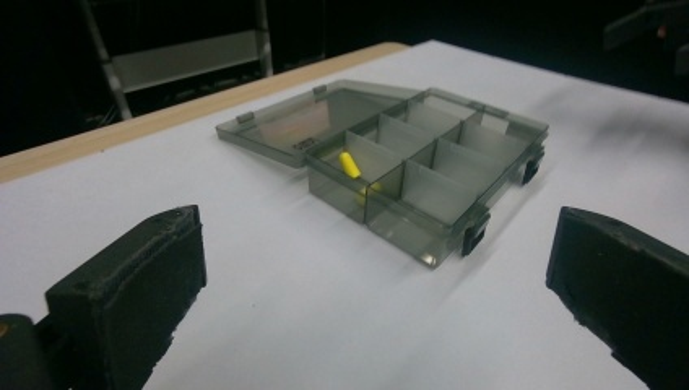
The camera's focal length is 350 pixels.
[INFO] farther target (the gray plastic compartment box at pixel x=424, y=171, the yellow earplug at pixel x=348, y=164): yellow earplug
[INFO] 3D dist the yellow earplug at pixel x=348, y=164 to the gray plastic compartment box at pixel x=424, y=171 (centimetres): 7.3
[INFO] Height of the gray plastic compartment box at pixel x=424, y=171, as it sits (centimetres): 4.4
